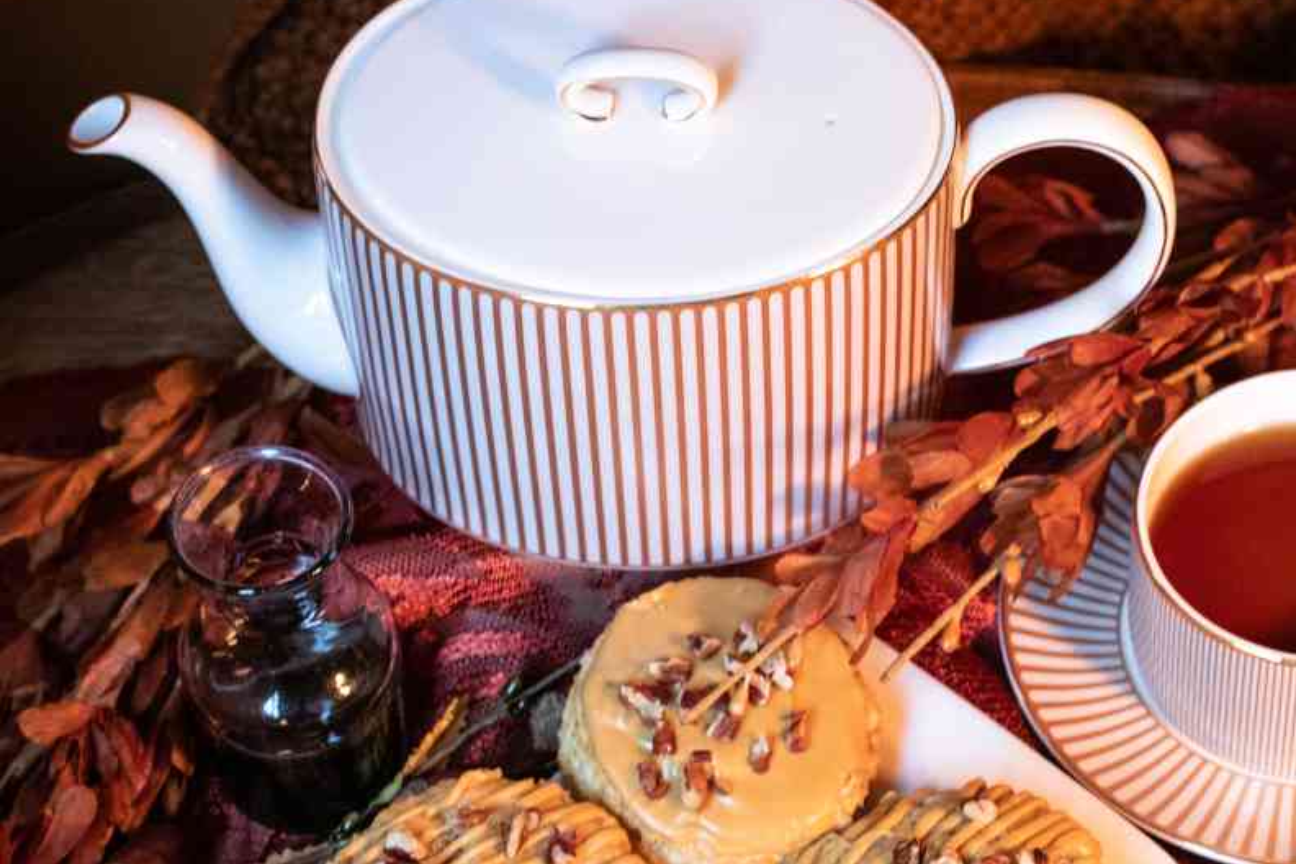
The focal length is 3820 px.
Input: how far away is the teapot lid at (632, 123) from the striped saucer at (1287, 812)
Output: 219 mm
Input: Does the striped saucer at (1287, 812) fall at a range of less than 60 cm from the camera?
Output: no
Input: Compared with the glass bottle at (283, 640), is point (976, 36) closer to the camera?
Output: no
